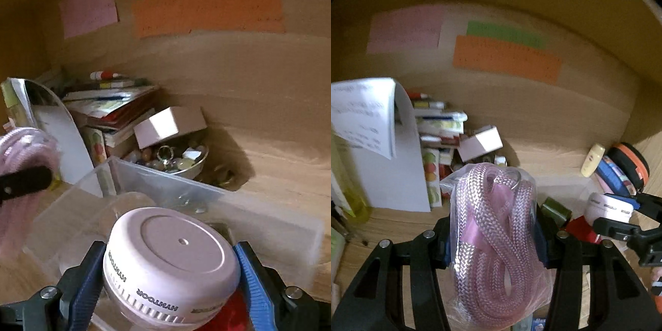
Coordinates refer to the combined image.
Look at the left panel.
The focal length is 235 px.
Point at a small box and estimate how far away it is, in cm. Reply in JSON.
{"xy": [169, 125], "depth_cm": 27.9}
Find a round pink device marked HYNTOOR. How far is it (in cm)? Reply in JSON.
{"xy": [169, 261], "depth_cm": 8.7}
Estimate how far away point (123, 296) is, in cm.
8.2
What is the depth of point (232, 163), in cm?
34.6
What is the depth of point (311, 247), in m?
0.165
